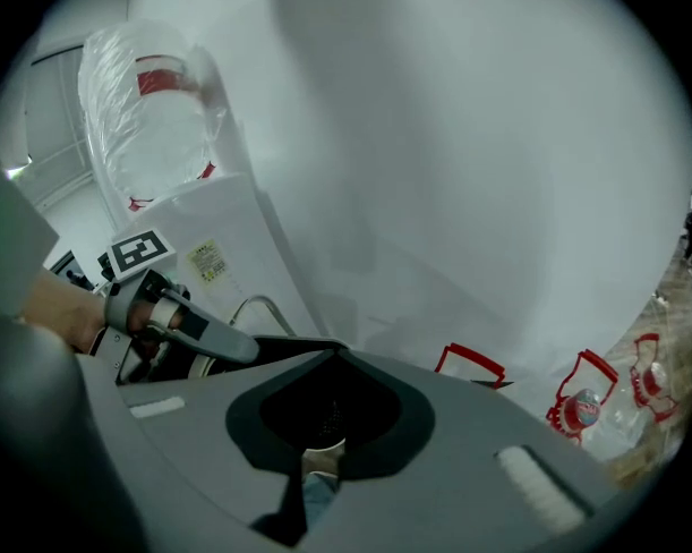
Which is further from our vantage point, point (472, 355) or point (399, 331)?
point (399, 331)

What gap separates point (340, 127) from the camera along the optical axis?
205mm

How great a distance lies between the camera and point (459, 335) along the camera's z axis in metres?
0.372

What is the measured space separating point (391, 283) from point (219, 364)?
0.325 metres

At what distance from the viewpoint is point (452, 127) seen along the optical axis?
0.152 m

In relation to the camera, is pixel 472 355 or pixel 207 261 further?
pixel 207 261

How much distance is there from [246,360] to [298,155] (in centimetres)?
31.5

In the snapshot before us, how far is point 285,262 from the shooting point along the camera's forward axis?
0.458m

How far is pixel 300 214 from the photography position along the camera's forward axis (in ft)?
1.123

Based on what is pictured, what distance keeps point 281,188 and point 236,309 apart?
27.0 centimetres

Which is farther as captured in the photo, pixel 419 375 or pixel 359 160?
pixel 359 160

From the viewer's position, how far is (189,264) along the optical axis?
227mm

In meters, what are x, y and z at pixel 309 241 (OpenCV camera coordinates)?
(-0.083, -0.079, 0.383)

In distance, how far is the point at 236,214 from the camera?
28.8 centimetres

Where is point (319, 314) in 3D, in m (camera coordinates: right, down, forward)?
(-0.089, 0.131, 0.577)

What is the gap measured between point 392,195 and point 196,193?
328 millimetres

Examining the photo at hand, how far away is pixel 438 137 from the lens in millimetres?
168

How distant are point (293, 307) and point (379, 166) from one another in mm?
400

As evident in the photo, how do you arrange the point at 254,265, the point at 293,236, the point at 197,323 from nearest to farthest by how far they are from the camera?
the point at 197,323
the point at 254,265
the point at 293,236

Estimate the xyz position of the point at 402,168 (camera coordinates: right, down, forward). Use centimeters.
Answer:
(8.2, -15.4, 21.3)

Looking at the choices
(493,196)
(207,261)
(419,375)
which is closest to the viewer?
(419,375)

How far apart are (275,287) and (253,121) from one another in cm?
36.6

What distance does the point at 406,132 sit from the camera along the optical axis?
0.179m
